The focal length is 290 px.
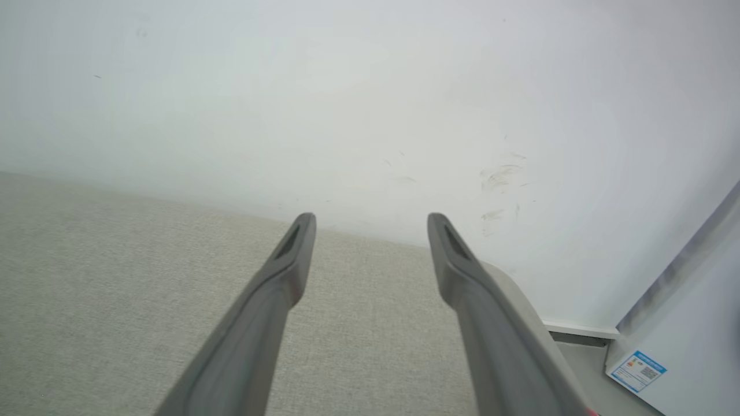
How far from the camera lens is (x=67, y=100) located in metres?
0.563

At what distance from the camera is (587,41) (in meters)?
0.487

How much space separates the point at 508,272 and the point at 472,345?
2.436ft

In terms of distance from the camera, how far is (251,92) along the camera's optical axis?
547 mm

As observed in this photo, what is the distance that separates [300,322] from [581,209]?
65.7 cm

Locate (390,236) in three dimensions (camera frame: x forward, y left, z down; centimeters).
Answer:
(68.2, -5.3, 7.5)

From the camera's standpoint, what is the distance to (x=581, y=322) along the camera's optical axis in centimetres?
79.5

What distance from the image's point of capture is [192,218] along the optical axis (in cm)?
45.1

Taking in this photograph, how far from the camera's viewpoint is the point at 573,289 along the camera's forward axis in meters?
0.740

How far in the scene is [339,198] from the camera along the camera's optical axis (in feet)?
2.111

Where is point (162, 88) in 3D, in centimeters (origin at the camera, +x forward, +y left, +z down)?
(54.8, 40.7, -23.3)

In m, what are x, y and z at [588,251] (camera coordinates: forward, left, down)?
(0.684, -0.543, 0.112)

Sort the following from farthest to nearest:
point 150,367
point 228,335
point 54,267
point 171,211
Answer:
point 171,211 → point 54,267 → point 150,367 → point 228,335

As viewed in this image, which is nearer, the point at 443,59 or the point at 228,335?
the point at 228,335

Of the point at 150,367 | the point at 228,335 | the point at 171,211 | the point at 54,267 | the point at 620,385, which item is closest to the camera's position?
the point at 228,335

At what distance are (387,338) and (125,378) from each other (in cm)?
24.3

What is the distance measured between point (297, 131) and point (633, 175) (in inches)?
28.52

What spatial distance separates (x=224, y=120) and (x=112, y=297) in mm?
393

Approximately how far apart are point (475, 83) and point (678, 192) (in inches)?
21.34

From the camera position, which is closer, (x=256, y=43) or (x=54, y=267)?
(x=54, y=267)

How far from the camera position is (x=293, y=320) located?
0.313m

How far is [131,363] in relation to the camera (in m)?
0.239

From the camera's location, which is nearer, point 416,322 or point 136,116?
point 416,322
